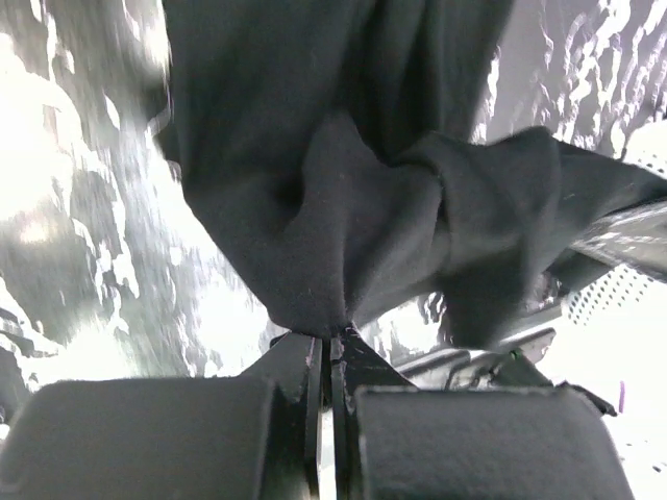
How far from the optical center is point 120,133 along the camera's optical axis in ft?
0.70

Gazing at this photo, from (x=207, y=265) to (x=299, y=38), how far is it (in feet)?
0.52

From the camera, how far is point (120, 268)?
0.26 meters

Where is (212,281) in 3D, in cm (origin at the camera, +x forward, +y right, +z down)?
(29.2, -8.8, 2.0)

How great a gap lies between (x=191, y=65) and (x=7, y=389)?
24.0 cm

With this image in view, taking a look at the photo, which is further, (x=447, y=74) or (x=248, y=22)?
(x=447, y=74)

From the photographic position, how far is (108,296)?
26.1 centimetres

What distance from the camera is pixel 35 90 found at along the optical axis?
0.620 ft

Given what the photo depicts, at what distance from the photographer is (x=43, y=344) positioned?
0.26 metres

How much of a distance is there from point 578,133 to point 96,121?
15.91 inches

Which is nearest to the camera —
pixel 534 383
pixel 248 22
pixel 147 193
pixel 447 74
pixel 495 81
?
pixel 248 22

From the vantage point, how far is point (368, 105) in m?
0.28

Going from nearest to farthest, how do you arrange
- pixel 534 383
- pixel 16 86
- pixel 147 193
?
pixel 16 86, pixel 147 193, pixel 534 383

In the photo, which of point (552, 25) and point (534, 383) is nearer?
point (552, 25)

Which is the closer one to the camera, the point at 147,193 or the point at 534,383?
the point at 147,193

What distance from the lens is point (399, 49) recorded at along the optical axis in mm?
269

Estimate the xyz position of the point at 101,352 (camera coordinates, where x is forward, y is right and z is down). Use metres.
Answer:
(0.281, -0.163, 0.069)

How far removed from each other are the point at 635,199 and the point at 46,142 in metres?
0.29

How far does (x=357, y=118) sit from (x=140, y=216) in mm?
156

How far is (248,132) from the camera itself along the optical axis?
0.801 feet

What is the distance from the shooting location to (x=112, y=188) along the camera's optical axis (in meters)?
0.23

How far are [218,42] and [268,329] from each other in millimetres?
218

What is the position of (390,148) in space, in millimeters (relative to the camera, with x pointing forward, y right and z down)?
(287, 39, -74)
